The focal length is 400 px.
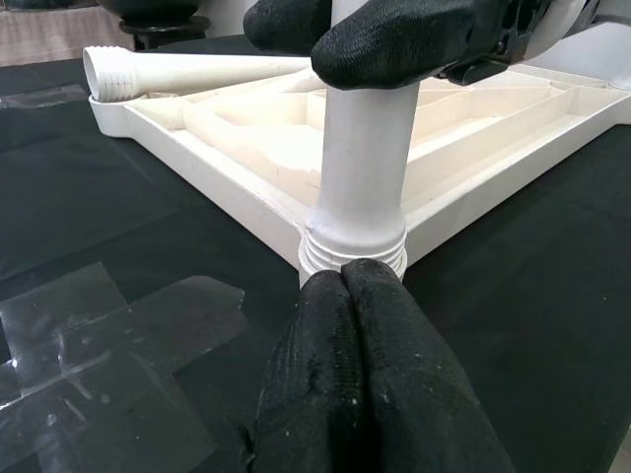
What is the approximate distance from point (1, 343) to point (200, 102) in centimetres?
24.1

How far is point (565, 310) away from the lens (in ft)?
0.662

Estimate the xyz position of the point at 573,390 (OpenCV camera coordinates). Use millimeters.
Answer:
(106, 65, 166)

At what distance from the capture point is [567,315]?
0.653ft

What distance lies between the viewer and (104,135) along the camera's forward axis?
1.168ft

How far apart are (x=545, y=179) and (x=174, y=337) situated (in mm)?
288

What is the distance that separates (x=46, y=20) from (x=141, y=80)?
35.70 inches

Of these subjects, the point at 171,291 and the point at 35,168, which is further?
the point at 35,168

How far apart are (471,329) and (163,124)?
0.288 m

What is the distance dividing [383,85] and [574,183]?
0.270 meters

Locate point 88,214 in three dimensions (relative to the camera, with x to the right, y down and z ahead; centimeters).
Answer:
(-15.0, -1.4, 26.0)

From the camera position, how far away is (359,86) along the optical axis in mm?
106

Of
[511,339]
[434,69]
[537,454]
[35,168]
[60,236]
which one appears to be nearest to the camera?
[434,69]

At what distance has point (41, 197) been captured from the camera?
276 mm

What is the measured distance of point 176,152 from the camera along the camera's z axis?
0.284 metres

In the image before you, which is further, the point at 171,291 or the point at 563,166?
the point at 563,166

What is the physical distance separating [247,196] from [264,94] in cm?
18.0

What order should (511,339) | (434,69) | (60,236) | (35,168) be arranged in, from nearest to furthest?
1. (434,69)
2. (511,339)
3. (60,236)
4. (35,168)

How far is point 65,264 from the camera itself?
0.220 m

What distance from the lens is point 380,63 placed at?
0.324 ft

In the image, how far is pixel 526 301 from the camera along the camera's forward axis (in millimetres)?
205

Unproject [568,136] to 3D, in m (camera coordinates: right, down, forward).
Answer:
(0.196, -0.078, 0.312)

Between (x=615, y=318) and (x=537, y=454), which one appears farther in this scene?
(x=615, y=318)
